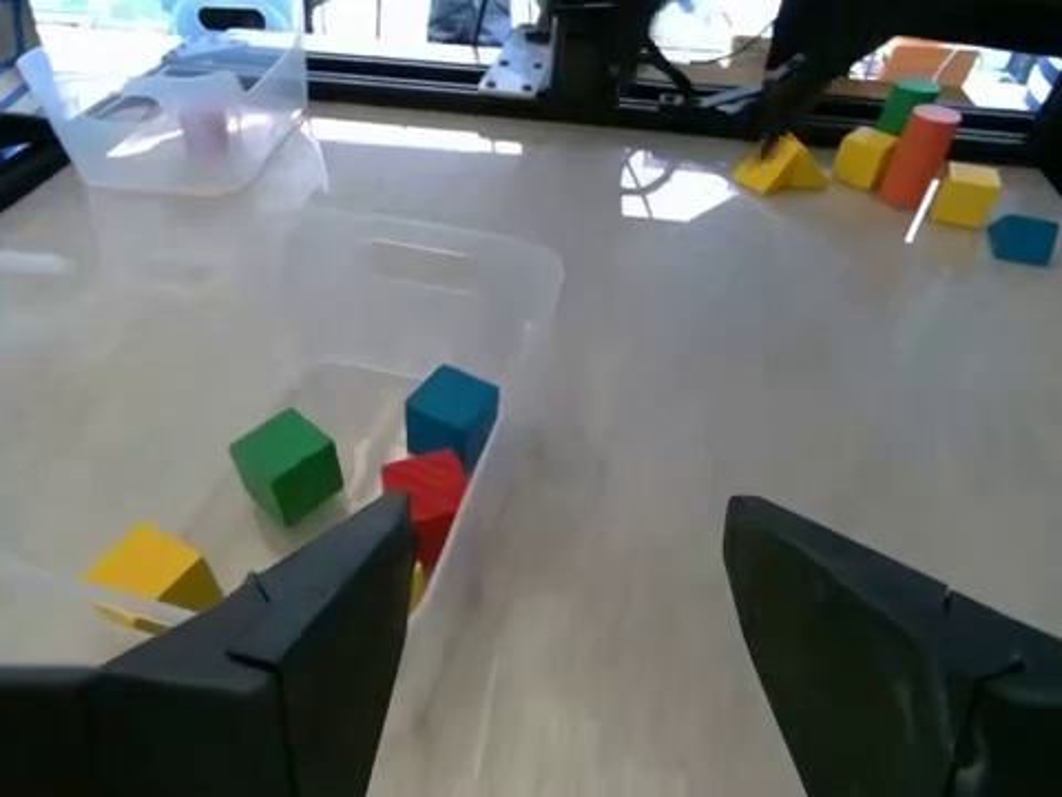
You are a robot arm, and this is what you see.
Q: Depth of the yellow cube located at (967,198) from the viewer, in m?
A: 0.461 meters
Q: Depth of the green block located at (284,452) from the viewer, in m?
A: 0.276 meters
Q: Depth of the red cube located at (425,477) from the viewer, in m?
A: 0.268 meters
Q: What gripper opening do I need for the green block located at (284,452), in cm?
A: 3.6 centimeters
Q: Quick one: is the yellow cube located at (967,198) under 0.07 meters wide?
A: Yes
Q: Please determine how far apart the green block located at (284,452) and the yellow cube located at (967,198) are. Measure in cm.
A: 45.9 centimeters
